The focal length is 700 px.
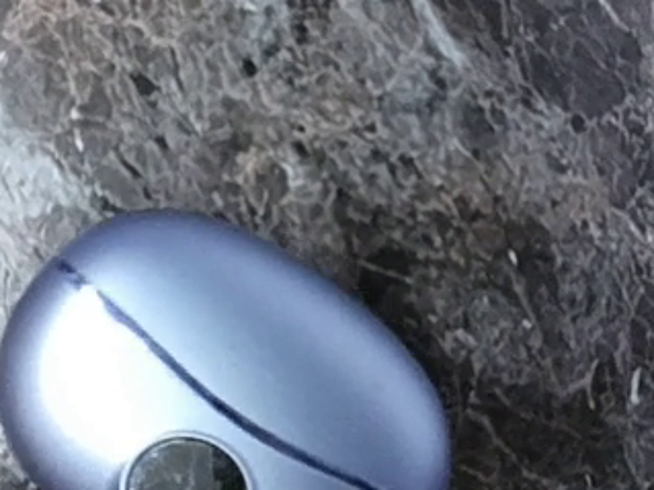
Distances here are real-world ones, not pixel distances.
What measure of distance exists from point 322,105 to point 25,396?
64 mm

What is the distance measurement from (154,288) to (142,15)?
0.05m

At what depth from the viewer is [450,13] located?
118 millimetres

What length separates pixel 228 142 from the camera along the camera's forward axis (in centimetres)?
11.0

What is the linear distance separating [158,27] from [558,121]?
7.1 centimetres

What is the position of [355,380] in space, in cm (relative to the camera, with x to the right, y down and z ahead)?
(0.3, 1.7, 8.7)

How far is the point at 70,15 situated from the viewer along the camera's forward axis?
10.7 centimetres

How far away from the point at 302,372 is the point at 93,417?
0.03 metres

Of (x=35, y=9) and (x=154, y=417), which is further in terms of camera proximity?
(x=35, y=9)

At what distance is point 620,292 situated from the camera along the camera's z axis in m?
0.12

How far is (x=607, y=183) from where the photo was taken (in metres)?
0.12

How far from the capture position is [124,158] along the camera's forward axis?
0.11 metres

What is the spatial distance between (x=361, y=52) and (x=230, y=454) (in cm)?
6.9

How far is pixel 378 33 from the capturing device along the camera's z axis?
0.379 ft

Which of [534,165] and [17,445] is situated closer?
[17,445]

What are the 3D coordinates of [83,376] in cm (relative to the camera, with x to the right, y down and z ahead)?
(-2.9, 1.6, 8.0)

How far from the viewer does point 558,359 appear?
0.384 ft

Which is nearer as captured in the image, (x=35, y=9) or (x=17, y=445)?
(x=17, y=445)

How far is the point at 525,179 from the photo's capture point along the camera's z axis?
0.388 ft

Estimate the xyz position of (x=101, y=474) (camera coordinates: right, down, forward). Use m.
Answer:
(-0.027, 0.028, 0.079)
